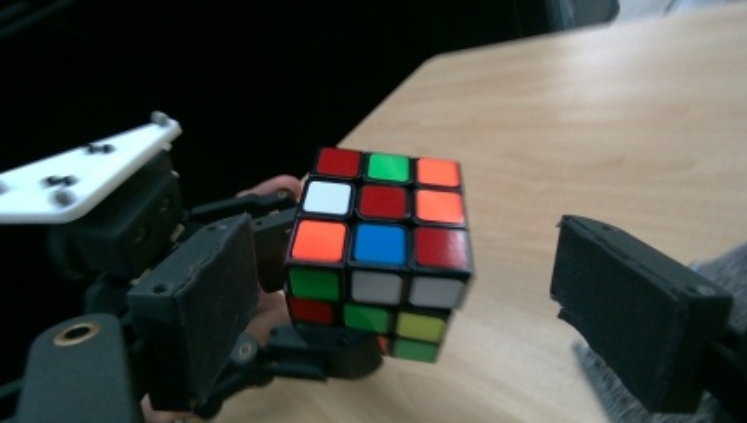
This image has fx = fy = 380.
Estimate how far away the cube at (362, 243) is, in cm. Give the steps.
True size ≈ 5.8 cm
Edge pixels: (294, 226), (472, 271)
Apparent size = √((472 - 294)² + (271 - 226)²) = 184 px
Depth = focal length · true size / apparent size = 380 · 5.8 / 184 = 12.0 cm
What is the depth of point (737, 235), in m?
0.212
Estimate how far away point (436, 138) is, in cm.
45.3
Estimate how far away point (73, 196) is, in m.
0.127
